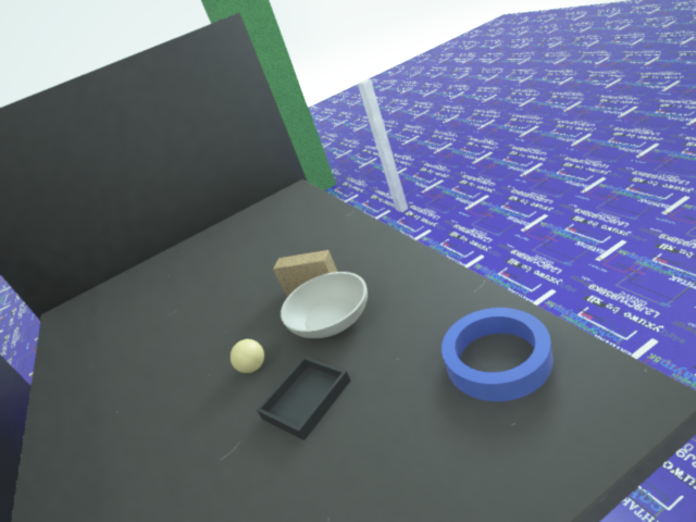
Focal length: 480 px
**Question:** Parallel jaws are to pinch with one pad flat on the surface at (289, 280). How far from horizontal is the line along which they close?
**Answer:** 0 degrees

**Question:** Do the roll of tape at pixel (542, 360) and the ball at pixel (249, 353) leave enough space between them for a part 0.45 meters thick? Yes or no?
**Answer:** no

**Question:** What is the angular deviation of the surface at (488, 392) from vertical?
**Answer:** 0 degrees

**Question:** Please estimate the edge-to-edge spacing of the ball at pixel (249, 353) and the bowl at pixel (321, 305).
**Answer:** 0.04 meters

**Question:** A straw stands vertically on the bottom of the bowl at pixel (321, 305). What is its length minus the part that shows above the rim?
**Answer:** 0.03 meters

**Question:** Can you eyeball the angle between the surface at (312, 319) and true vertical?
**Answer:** 89 degrees

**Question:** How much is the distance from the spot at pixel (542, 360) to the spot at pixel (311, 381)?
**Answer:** 0.24 meters

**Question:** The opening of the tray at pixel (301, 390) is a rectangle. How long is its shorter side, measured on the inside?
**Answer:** 0.06 meters

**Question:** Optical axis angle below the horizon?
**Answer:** 31 degrees

